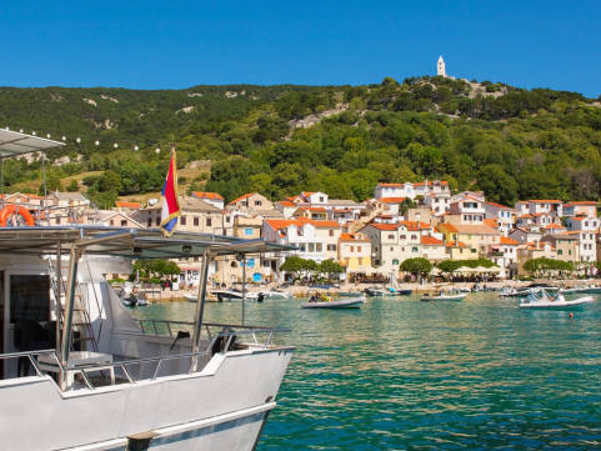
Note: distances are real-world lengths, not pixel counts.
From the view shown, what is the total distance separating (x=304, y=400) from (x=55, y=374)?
9222 mm

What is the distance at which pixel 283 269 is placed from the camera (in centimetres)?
7934

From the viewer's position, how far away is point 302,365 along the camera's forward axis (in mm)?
21944

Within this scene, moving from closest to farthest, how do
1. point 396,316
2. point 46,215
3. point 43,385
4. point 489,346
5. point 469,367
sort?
point 43,385 → point 46,215 → point 469,367 → point 489,346 → point 396,316

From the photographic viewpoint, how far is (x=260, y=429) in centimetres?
947

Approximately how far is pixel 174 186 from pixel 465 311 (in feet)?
137

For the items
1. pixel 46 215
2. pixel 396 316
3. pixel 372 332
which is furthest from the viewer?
pixel 396 316

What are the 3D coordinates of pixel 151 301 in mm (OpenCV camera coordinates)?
(-13431, 6888, 60695)

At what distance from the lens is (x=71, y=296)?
7054 millimetres

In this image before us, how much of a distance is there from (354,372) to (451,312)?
2722 centimetres

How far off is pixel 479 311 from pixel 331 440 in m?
36.8

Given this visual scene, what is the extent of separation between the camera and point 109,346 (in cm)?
1107

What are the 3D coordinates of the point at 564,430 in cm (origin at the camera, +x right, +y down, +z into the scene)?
(510, 397, 1323)

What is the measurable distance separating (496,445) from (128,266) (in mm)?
7267

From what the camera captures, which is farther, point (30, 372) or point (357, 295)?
point (357, 295)

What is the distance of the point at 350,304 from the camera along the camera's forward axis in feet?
171

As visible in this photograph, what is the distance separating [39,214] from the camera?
12.6 meters

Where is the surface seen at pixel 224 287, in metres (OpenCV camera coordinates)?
(-8.10, 6.64, 71.60)

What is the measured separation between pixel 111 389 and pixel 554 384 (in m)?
14.4

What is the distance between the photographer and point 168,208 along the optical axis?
793 cm

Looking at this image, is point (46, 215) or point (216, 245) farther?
point (46, 215)

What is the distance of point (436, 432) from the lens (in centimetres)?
1309

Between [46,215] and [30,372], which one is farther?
[46,215]
